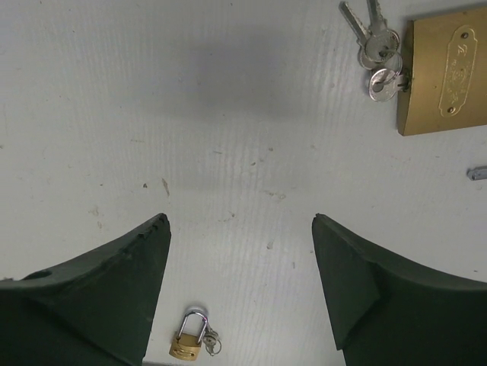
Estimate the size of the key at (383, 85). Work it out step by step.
Actual size ~ 2.3 cm
Edge pixels: (369, 85), (408, 85)
Apparent size = 408 - 369 = 39 px
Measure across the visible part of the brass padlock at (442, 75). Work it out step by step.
Actual size ~ 6.5 cm
Edge pixels: (442, 15), (442, 130)
Apparent size = 130 - 15 = 115 px
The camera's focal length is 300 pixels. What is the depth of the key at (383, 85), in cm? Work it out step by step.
Distance from the camera = focal length * actual size / apparent size = 300 * 2.3 / 39 = 17.7 cm
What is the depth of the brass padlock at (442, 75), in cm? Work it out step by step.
Distance from the camera = focal length * actual size / apparent size = 300 * 6.5 / 115 = 17.0 cm
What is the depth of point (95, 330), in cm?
7.5
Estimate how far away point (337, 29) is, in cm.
17.4
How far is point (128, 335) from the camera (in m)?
0.10
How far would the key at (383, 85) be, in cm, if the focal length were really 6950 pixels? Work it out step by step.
Distance from the camera = focal length * actual size / apparent size = 6950 * 2.3 / 39 = 409.9 cm
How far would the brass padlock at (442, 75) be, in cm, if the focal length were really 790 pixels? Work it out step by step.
Distance from the camera = focal length * actual size / apparent size = 790 * 6.5 / 115 = 44.7 cm
